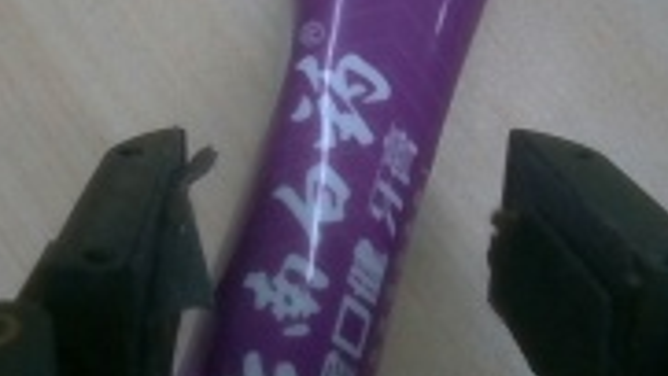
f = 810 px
[INFO] pixel (311, 270) observed depth: 4.0 inches.
[INFO] distance camera to pixel (293, 215): 4.0 inches.
[INFO] closer: pixel (548, 53) or pixel (385, 105): Pixel (385, 105).
[INFO] depth at pixel (153, 160): 3.5 inches.
[INFO] pixel (459, 293) depth: 5.5 inches.
[INFO] range to pixel (226, 16): 5.4 inches.
[INFO] estimated 3D distance, pixel (153, 160) to pixel (459, 293): 2.7 inches.
